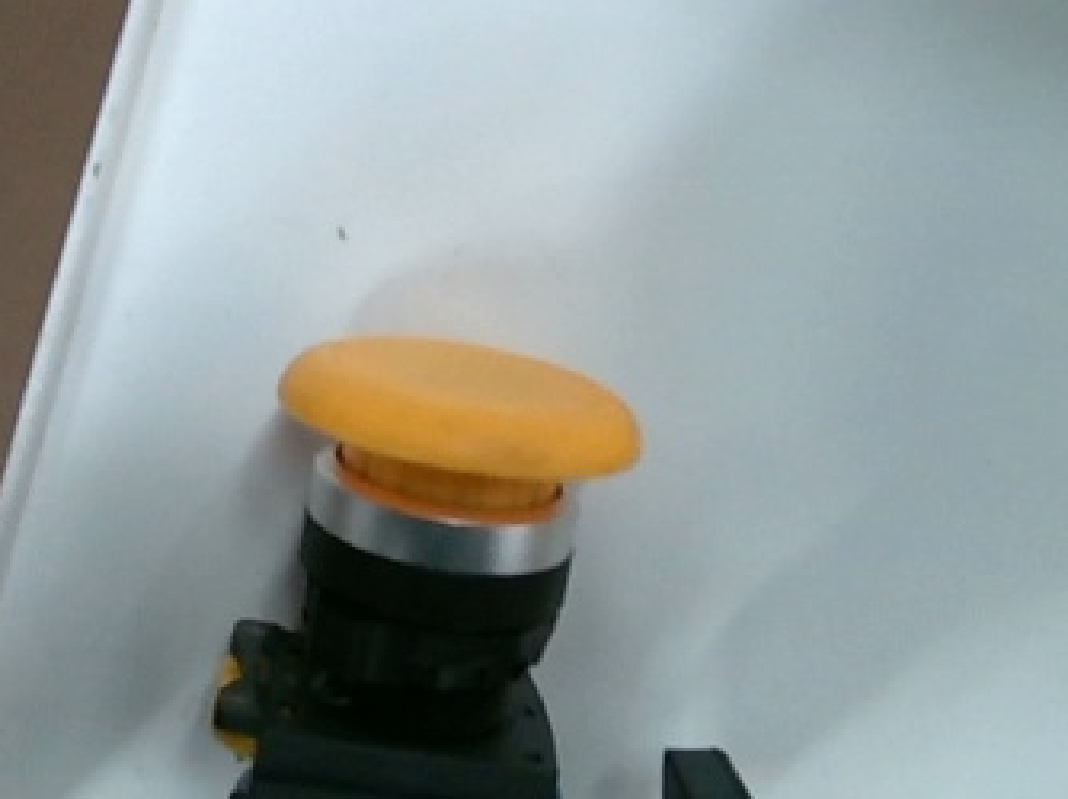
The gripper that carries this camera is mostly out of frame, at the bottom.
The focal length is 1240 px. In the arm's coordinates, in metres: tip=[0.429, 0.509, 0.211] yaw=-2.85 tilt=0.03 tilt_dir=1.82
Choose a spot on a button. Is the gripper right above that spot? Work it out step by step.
Button: at (426, 640)
Where the gripper would land: (303, 774)
Error right in the image ≈ 0.015 m
Error up in the image ≈ 0.032 m
Image right, in the arm's axes = (cos(yaw), sin(yaw)) = (cos(-2.85), sin(-2.85)) = (-0.958, -0.287)
Image up, in the arm's axes = (-sin(yaw), cos(yaw)) = (0.287, -0.958)
Move = error right * image right + error up * image up = 0.015 * (-0.958, -0.287) + 0.032 * (0.287, -0.958) = (-0.005, -0.035) m
New position = tip + move = (0.429, 0.509) + (-0.005, -0.035) = (0.424, 0.474) m
Distance to move = sqrt((-0.005)^2 + (-0.035)^2) = 0.035 m
Lined up (within 0.02 m)? 0.035 >= 0.02, so no
